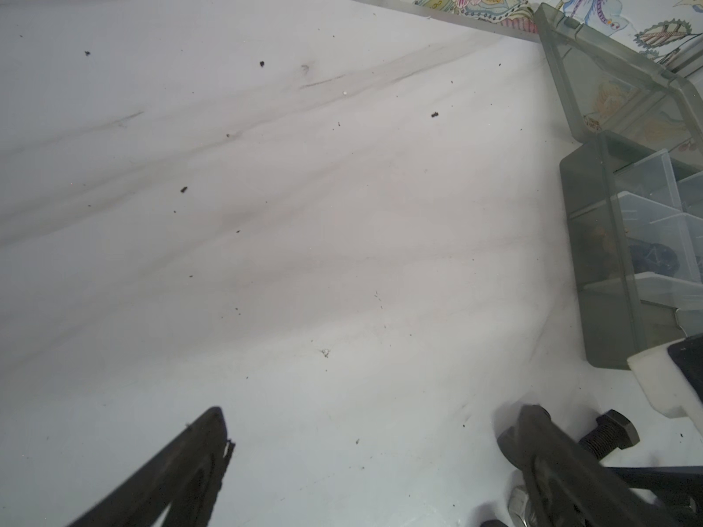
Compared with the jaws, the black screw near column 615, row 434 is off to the right.
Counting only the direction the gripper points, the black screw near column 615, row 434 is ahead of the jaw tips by 78 mm.
